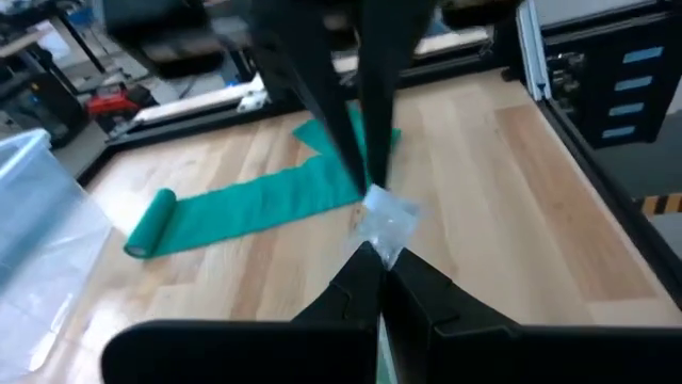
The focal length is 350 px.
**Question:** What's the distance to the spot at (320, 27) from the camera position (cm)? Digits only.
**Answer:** 12.8

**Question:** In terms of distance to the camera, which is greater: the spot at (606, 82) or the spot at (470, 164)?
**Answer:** spot at (606, 82)

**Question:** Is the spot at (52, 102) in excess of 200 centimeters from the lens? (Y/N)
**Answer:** Y

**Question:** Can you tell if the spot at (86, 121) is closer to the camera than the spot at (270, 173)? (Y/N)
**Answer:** N

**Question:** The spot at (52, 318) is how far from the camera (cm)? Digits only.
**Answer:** 37.9

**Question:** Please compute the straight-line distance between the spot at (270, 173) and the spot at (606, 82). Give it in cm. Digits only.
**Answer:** 51.1

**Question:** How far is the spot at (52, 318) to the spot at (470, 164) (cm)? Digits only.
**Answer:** 49.4

